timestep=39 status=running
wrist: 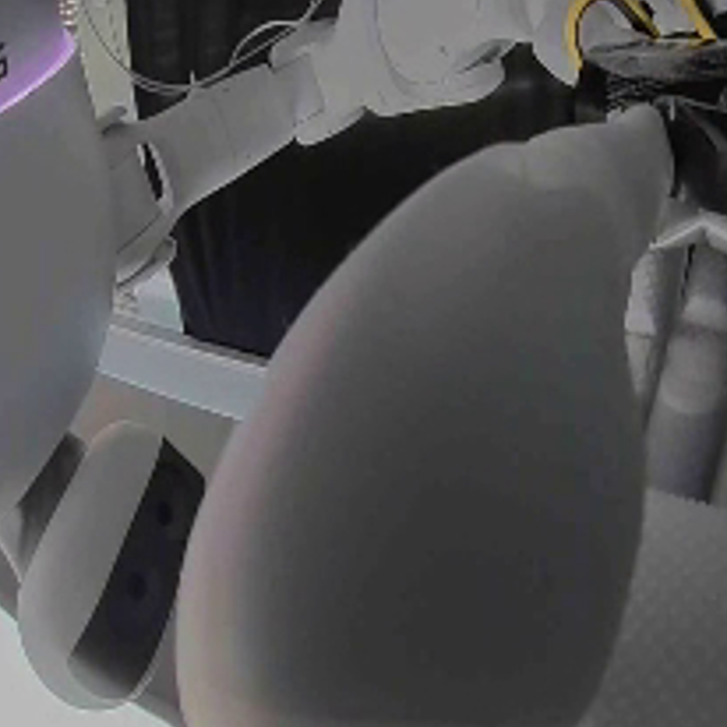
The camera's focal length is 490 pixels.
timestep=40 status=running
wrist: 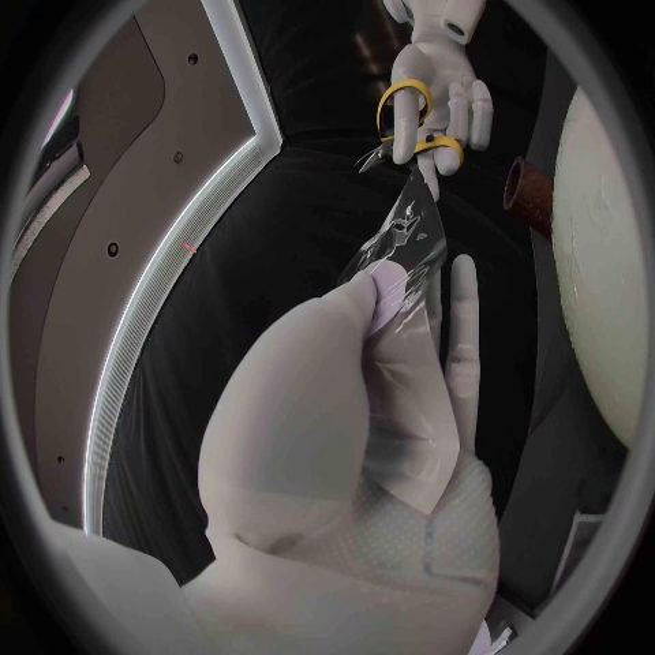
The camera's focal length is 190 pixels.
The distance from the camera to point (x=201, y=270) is eight hundred ninety-two millimetres.
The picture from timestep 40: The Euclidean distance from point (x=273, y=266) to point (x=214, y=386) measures four hundred fifty-nine millimetres.
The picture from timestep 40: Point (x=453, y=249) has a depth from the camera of five hundred seventy-five millimetres.
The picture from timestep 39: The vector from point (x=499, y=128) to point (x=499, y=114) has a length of twenty-nine millimetres.
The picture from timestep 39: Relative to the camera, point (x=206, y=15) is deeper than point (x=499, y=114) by two hundred twenty-six millimetres.
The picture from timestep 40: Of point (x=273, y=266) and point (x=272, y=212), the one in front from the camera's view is point (x=273, y=266).
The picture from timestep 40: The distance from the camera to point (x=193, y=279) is eight hundred ninety millimetres.
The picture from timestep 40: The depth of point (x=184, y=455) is five hundred thirty-nine millimetres.
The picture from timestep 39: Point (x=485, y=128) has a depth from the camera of one thousand fifty-seven millimetres.
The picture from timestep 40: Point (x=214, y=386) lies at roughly six hundred nineteen millimetres from the camera.
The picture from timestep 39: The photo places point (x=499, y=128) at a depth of one thousand thirty-nine millimetres.
